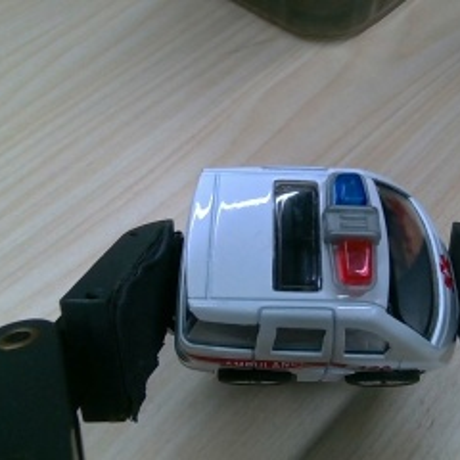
In the real world, how wide is the small white toy car at pixel (319, 301)? Reply in plain English. Width-wise, the small white toy car at pixel (319, 301) comes in at 5.3 centimetres.
What's the range from the camera to the small white toy car at pixel (319, 301)? Reply in plain English. The distance from the camera to the small white toy car at pixel (319, 301) is 7.1 centimetres.
